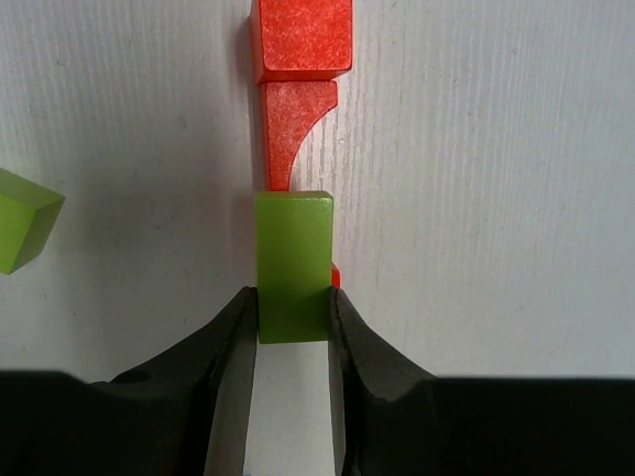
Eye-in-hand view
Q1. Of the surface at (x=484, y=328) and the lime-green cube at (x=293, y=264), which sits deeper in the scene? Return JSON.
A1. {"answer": "surface at (x=484, y=328)"}

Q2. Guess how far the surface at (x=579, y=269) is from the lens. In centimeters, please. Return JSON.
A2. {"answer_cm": 20.9}

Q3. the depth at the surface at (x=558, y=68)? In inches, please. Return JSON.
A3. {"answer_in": 7.1}

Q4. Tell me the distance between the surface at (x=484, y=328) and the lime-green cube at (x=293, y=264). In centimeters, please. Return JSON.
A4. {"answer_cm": 11.7}

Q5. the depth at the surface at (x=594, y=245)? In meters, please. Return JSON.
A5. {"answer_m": 0.207}

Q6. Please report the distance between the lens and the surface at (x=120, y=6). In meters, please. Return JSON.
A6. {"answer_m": 0.147}

